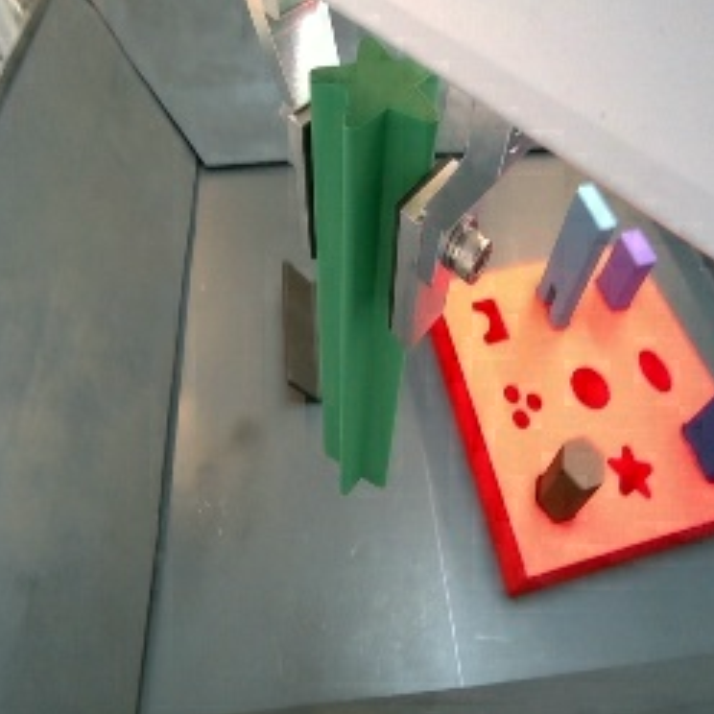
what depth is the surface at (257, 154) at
About 61.6 centimeters.
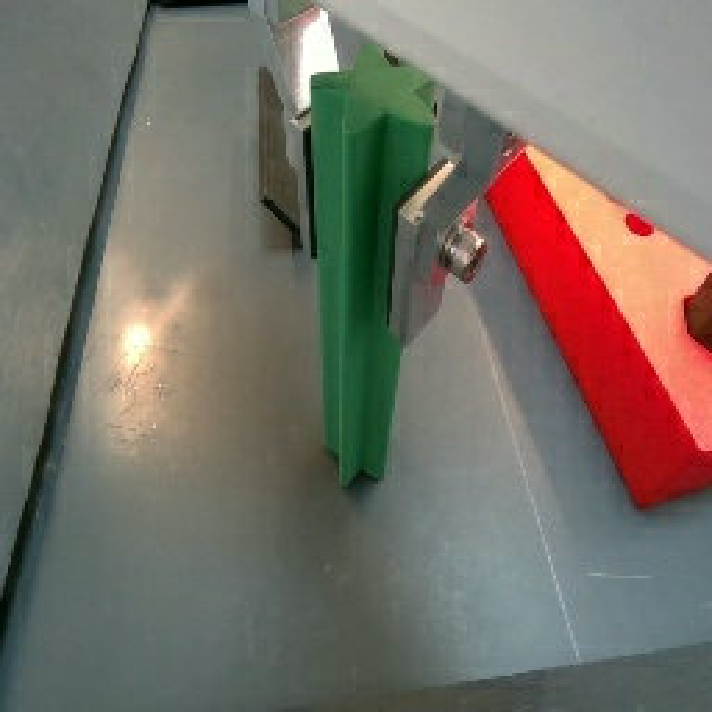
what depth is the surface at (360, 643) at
About 19.0 centimeters.
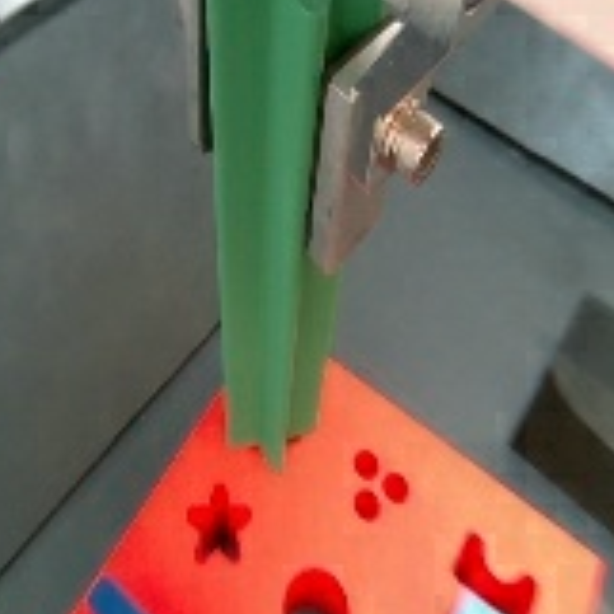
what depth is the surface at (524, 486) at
About 43.3 centimeters.
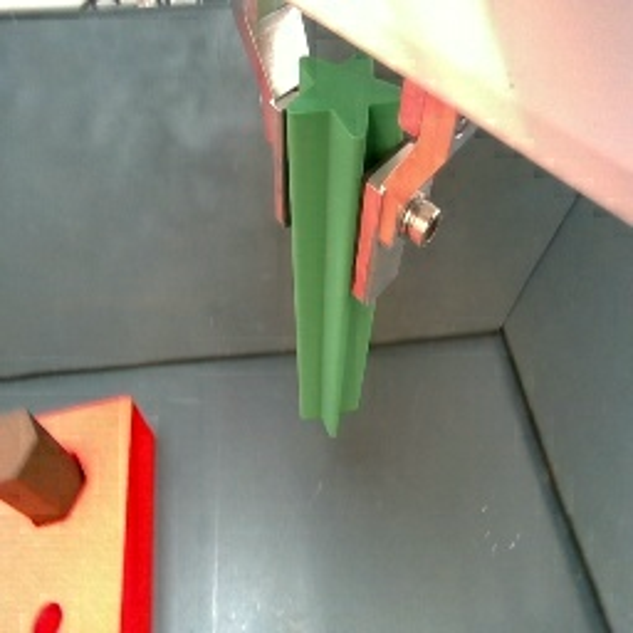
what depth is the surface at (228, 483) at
About 29.1 centimeters.
